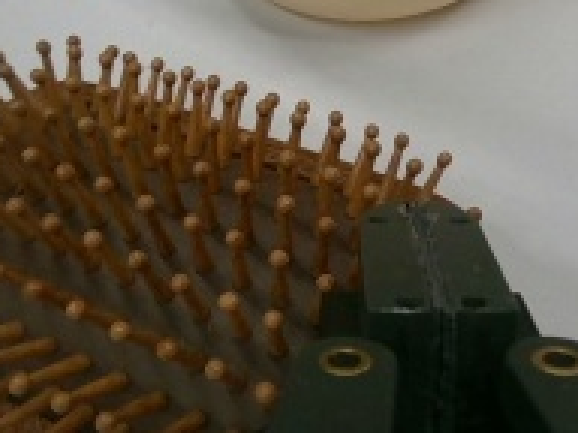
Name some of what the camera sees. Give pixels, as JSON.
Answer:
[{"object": "brush", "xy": [94, 293]}]

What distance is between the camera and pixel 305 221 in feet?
0.43

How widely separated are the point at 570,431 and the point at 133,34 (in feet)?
0.59

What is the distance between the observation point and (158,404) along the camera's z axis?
10.1cm

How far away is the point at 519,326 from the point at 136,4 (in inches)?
6.93

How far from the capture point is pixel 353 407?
0.06 m

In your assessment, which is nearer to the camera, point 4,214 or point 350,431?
point 350,431

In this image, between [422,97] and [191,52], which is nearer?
[422,97]

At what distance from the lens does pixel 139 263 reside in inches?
4.40

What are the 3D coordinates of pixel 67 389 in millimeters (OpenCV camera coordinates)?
(-34, 27, 104)

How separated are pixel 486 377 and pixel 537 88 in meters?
0.12

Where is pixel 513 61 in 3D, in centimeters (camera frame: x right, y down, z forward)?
(6.4, -4.4, 18.1)

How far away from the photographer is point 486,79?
0.585ft

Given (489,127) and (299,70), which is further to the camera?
(299,70)

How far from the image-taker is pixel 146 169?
13.9cm

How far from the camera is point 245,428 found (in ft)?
0.32

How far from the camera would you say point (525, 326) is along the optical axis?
0.08m

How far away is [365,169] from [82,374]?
6.1 cm
